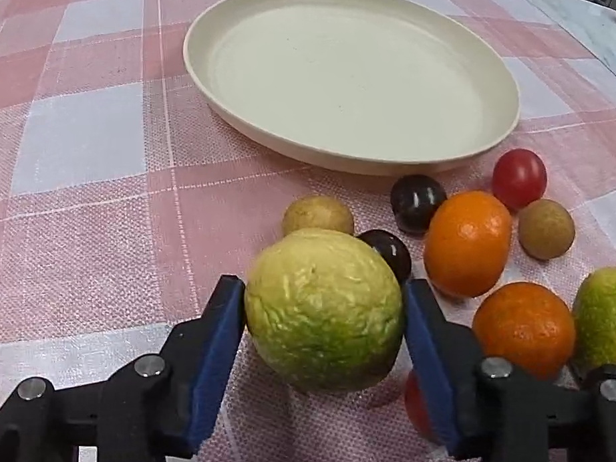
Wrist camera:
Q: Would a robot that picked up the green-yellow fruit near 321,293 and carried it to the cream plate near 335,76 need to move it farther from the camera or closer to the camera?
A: Farther.
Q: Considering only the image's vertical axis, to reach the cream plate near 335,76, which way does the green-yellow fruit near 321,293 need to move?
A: Up.
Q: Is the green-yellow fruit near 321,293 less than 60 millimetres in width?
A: Yep.
